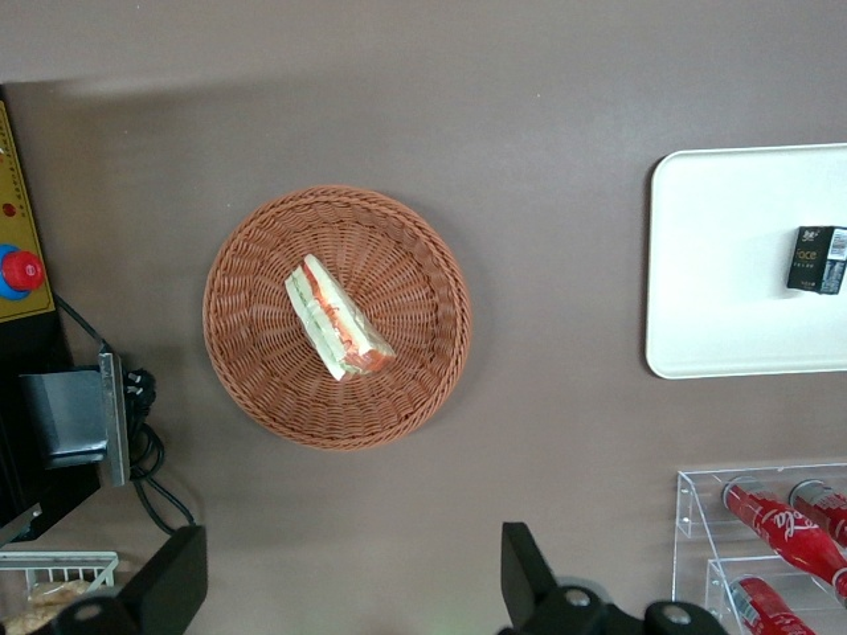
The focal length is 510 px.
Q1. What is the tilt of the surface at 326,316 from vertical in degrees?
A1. 53 degrees

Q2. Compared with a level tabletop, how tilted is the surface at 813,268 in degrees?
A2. 87 degrees

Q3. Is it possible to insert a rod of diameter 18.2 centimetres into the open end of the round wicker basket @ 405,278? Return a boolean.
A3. true

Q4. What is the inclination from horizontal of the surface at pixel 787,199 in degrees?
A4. 0 degrees

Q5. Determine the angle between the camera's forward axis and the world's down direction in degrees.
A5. 10 degrees

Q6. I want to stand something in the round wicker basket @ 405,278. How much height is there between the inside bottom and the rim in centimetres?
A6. 4.7 centimetres

